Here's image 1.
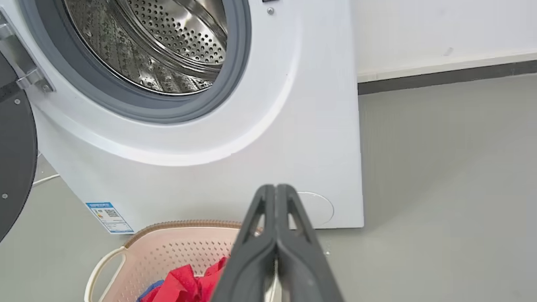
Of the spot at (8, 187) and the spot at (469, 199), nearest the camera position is the spot at (8, 187).
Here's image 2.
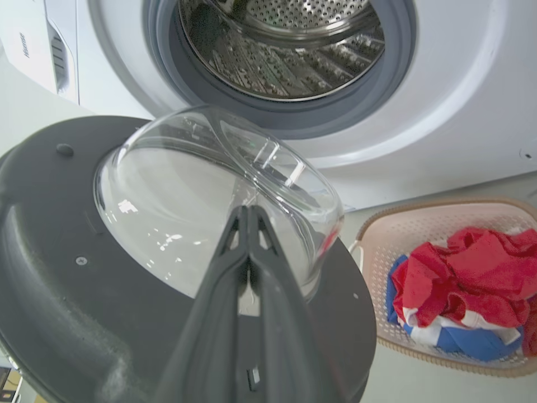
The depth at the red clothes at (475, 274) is 43.3 centimeters.
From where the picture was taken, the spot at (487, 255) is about 42.2 centimeters away.
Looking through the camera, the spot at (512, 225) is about 42.4 centimeters away.
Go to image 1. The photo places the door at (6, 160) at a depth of 50.7 centimeters.
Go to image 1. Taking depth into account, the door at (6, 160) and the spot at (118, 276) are 26.2 centimeters apart.
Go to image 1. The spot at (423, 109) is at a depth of 97.5 centimeters.
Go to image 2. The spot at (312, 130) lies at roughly 49.5 centimeters from the camera.
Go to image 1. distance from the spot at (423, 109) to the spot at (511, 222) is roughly 44.6 centimeters
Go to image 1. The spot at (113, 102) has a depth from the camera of 56.8 centimeters.
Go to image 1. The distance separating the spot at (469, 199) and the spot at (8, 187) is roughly 86.9 centimeters.
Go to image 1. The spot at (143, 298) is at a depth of 59.4 centimeters.
